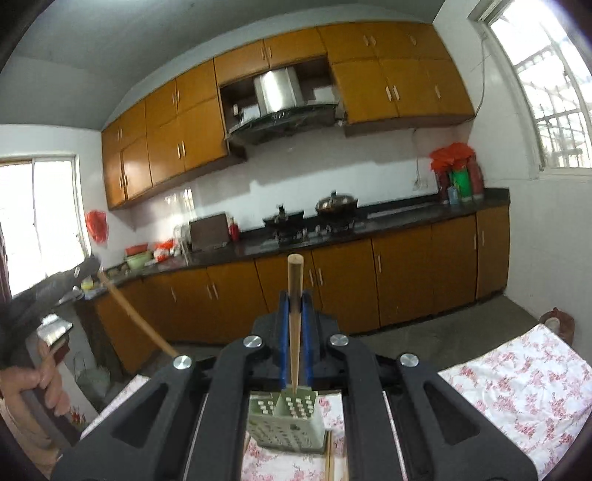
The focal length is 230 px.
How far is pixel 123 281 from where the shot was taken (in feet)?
4.846

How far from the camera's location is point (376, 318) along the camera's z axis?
1435 millimetres

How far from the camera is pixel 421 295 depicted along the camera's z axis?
1.347m

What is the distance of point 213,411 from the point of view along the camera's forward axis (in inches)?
1.85

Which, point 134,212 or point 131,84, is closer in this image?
point 131,84

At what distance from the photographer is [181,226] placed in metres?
2.031

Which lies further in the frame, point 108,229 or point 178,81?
point 108,229

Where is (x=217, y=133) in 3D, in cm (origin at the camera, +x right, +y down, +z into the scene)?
(-58.3, -82.2, 152.4)

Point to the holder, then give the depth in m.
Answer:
(285,426), 0.247 m

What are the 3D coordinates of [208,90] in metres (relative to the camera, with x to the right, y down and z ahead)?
(-0.703, -1.233, 1.455)

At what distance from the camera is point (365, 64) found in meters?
1.254

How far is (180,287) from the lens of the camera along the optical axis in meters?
1.610

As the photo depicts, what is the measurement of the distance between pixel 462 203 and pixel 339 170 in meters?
1.051

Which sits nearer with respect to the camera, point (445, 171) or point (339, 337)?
point (339, 337)

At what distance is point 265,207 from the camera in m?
1.968

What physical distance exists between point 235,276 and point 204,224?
0.794m

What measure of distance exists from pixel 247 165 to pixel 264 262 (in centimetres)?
96.3

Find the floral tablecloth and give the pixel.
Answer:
(518, 389)

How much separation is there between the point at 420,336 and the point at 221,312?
143.3cm
